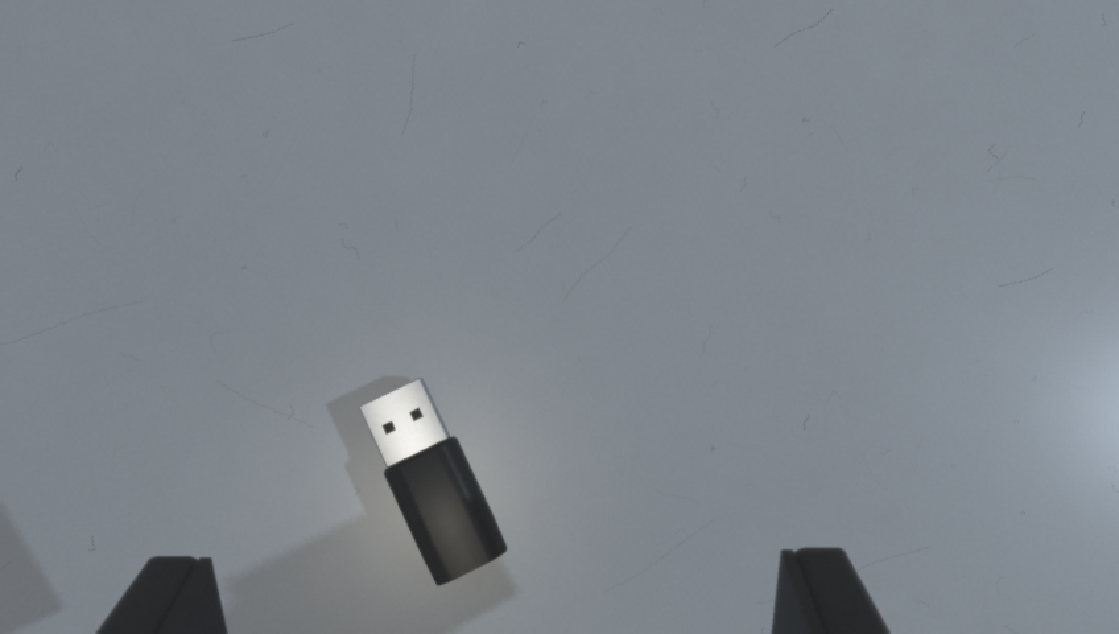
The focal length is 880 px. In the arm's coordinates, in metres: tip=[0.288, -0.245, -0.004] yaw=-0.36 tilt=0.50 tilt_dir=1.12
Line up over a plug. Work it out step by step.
Plug: at (433, 482)
Where the gripper would land: (503, 549)
Gap right in the image ≈ -0.013 m
Gap up in the image ≈ 0.013 m
Image right, in the arm's axes = (cos(yaw), sin(yaw)) = (cos(-0.36), sin(-0.36)) = (0.936, -0.352)
Image up, in the arm's axes = (-sin(yaw), cos(yaw)) = (0.352, 0.936)
Move = gap right × image right + gap up × image up = -0.013 × (0.936, -0.352) + 0.013 × (0.352, 0.936) = (-0.008, 0.017) m
Goal = tip + move = (0.288, -0.245) + (-0.008, 0.017) = (0.280, -0.228) m
Distance to move = √((-0.008)² + 0.017²) = 0.019 m
Lined up before the move (within 0.02 m)? 0.019 < 0.02, so yes
